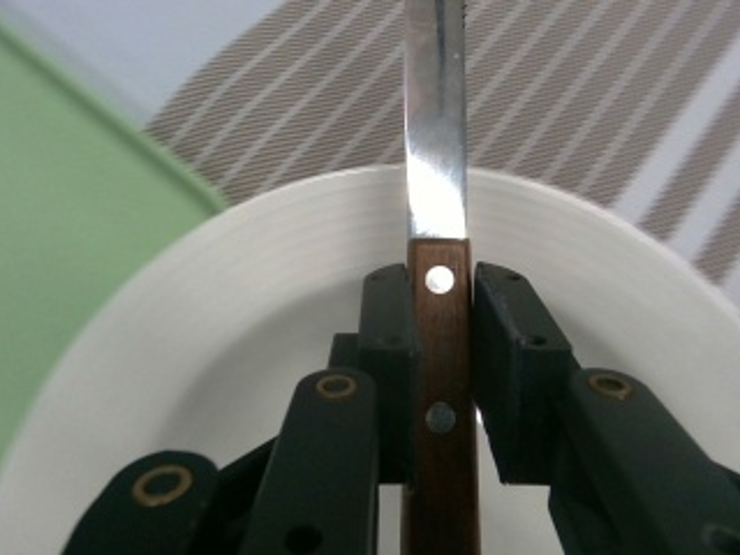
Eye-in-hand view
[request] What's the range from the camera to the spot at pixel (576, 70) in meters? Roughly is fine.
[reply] 0.19m.
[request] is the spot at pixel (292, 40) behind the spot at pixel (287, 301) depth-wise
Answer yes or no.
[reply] Yes.
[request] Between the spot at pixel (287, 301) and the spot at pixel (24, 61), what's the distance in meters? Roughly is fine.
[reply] 0.15m.
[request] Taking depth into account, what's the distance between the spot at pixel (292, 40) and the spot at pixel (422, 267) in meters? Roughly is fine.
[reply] 0.14m.
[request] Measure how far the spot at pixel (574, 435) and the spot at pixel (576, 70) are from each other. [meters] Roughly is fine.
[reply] 0.17m.
